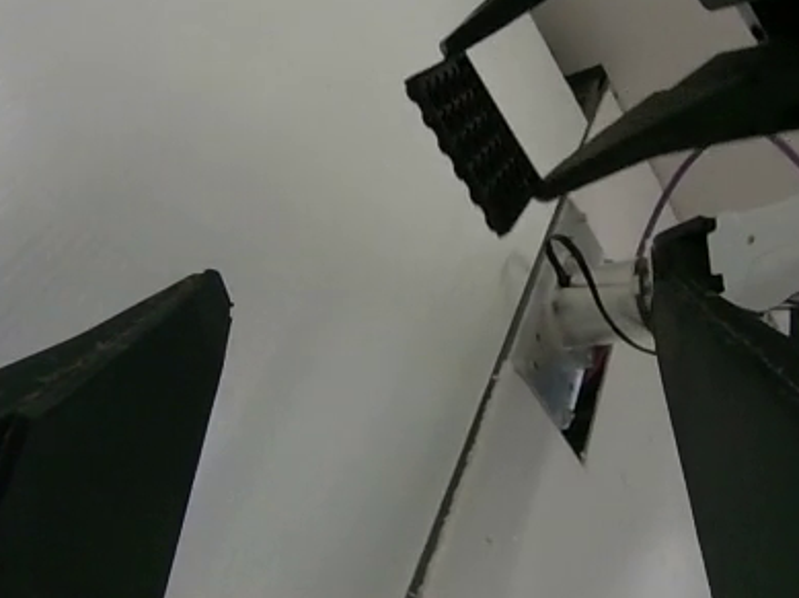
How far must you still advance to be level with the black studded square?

~2.9 inches.

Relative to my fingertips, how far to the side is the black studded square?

0.3 inches to the right.

